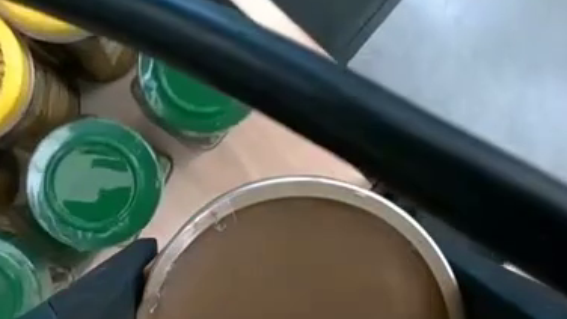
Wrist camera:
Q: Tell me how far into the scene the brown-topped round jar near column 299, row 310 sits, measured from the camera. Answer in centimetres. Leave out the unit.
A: 9
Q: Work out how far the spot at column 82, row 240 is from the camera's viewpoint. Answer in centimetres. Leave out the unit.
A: 16
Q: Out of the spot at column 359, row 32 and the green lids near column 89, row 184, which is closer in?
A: green lids near column 89, row 184
